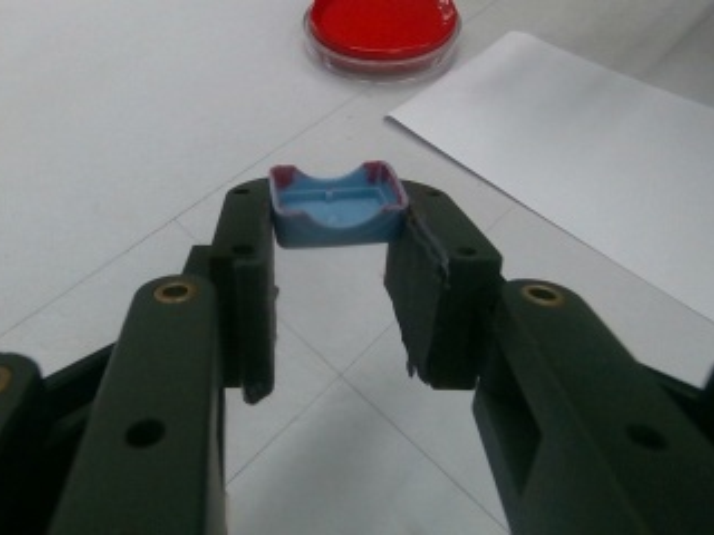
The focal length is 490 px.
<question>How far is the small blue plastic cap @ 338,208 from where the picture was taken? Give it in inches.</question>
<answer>about 3.4 in</answer>
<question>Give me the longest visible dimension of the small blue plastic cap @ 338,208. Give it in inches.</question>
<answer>about 0.9 in</answer>
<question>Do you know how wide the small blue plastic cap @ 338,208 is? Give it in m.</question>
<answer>about 0.013 m</answer>
